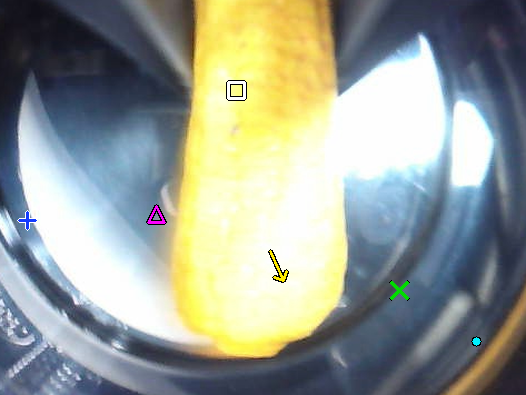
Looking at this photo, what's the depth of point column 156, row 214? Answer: about 16.6 centimeters
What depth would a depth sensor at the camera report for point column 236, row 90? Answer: about 10.3 centimeters
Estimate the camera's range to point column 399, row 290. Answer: about 14.3 centimeters
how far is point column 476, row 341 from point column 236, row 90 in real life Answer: about 8.1 centimeters
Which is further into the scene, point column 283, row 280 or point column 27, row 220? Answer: point column 27, row 220
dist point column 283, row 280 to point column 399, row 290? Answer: about 5.0 centimeters
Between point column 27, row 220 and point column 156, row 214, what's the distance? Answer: about 4.1 centimeters
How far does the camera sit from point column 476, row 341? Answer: about 12.0 centimeters
